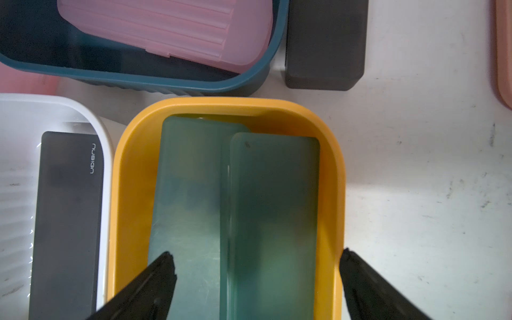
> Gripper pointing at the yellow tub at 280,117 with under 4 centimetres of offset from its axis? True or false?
False
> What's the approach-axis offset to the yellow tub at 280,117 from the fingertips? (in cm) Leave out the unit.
6.7
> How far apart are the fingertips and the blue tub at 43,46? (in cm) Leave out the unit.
26.5
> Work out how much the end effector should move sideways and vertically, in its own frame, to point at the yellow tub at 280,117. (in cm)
right by 1.6, up by 5.5
